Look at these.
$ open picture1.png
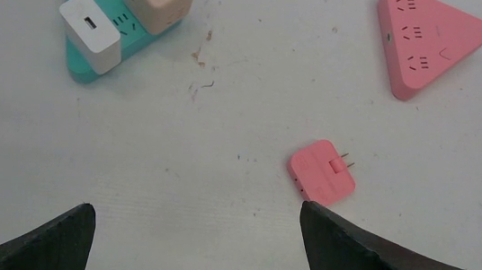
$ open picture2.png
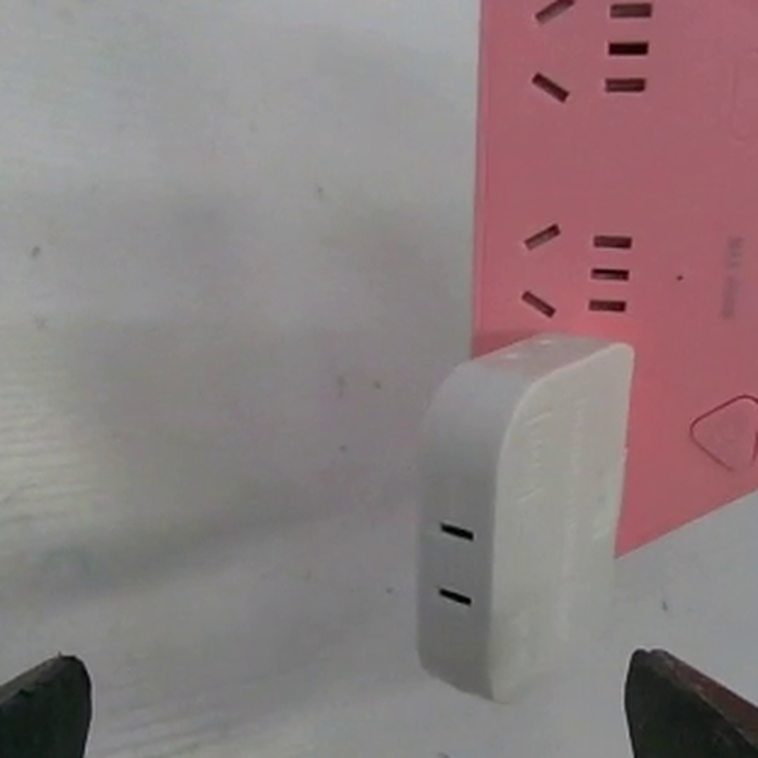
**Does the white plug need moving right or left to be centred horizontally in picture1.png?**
Right.

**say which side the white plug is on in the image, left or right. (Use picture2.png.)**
Right.

